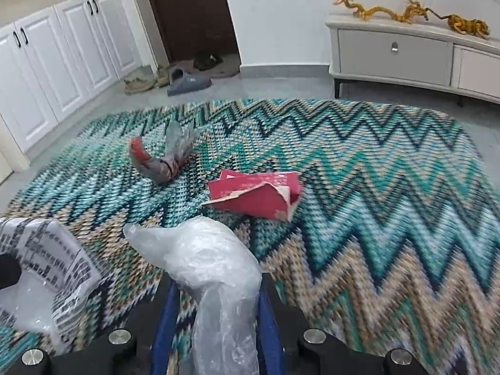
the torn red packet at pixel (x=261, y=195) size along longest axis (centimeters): 7
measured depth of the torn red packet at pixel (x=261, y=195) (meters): 0.20
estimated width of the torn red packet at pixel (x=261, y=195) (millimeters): 31
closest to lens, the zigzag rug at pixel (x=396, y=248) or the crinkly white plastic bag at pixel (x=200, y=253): crinkly white plastic bag
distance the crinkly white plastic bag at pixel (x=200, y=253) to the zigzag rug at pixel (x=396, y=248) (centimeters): 15
